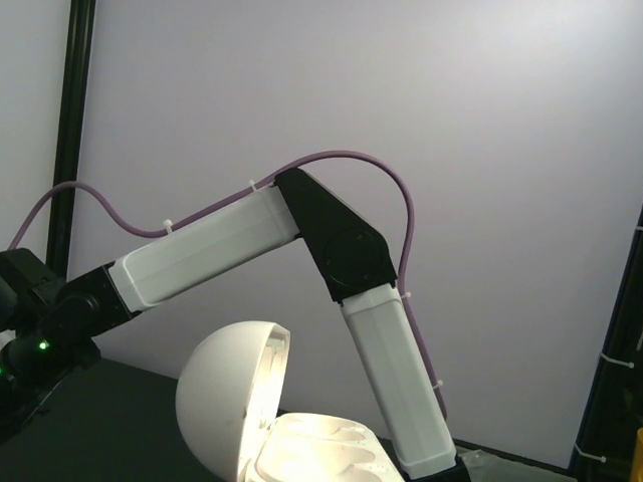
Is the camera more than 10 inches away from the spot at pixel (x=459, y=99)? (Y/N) Y
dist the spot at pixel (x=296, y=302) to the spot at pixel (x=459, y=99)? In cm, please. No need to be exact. 43 centimetres
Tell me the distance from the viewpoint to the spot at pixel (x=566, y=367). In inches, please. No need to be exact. 28 inches
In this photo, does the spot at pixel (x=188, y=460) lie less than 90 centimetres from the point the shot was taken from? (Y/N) Y
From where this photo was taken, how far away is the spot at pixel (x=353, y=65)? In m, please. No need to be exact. 0.72 metres
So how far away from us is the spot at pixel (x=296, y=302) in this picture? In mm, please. 756 millimetres
